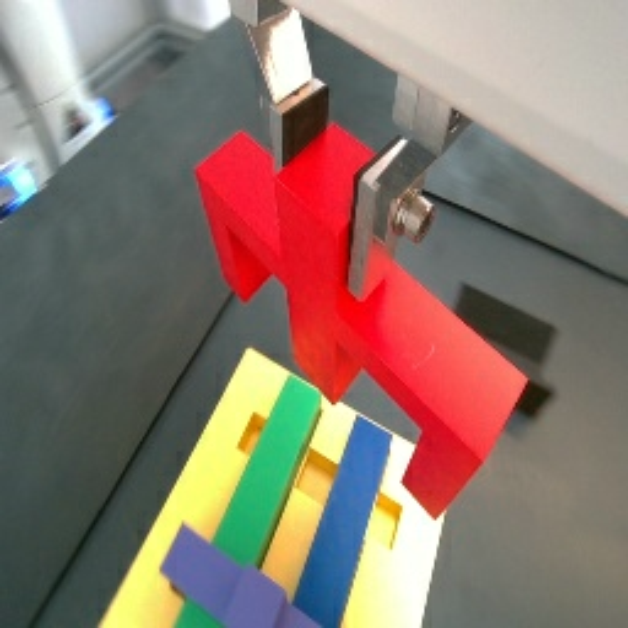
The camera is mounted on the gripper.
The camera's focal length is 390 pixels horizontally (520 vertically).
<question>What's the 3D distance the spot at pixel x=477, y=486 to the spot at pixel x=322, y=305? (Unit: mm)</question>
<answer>Roughly 337 millimeters.</answer>
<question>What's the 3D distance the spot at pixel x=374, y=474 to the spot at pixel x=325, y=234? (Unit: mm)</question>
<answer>Roughly 242 millimeters.</answer>
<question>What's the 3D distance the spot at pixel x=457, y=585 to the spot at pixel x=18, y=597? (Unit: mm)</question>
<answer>Roughly 402 millimeters.</answer>
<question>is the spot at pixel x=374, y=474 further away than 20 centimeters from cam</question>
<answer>Yes</answer>
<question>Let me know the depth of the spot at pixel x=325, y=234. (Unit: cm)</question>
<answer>Estimated at 13.2 centimeters.</answer>
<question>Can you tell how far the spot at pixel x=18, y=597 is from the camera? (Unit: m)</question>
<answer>Approximately 0.339 meters.</answer>
